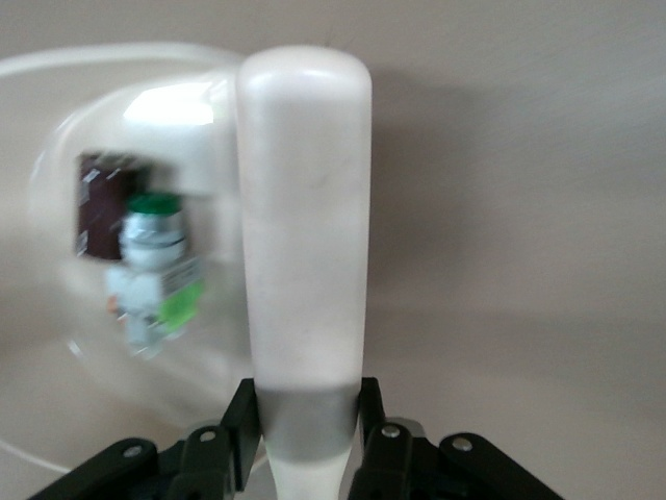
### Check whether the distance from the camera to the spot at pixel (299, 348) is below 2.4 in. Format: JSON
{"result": false}

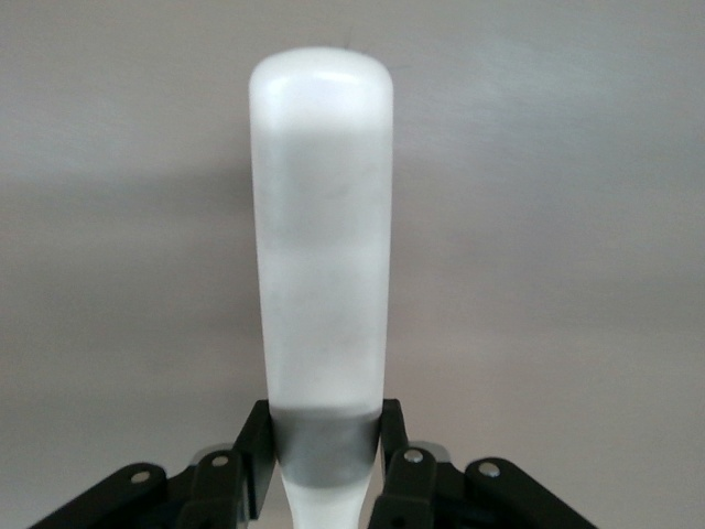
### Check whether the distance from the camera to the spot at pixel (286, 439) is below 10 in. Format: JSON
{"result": true}

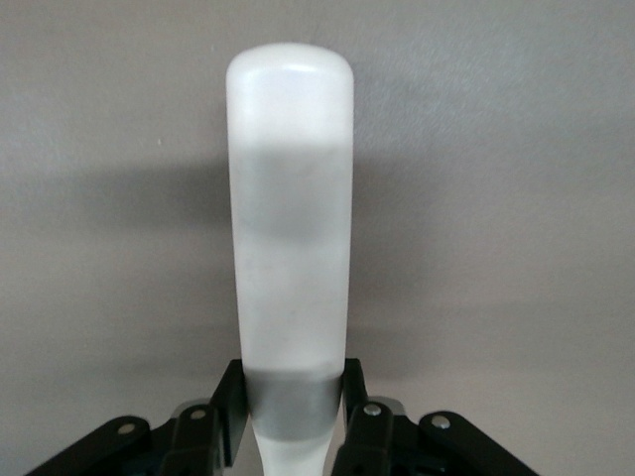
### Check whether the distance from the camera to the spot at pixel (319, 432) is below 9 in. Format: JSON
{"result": true}

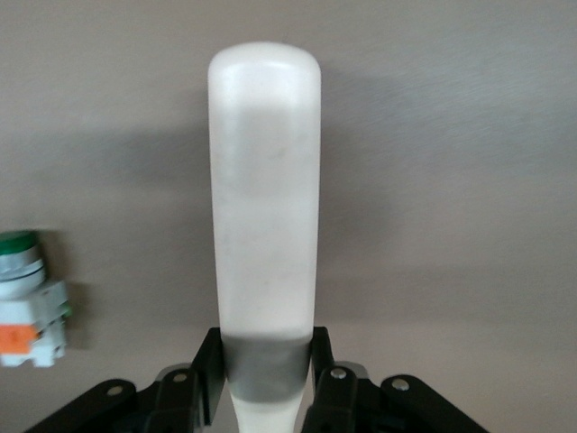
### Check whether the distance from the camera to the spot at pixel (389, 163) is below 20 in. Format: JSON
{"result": true}

